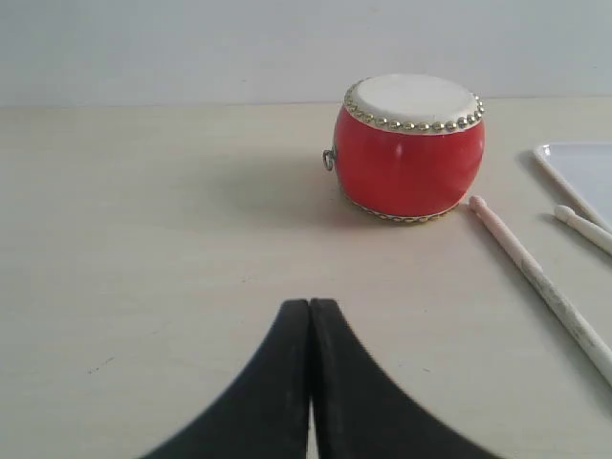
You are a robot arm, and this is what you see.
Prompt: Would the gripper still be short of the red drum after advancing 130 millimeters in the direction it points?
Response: Yes

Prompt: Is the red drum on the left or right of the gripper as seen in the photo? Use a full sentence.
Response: With respect to the fingers, the red drum is located on the right.

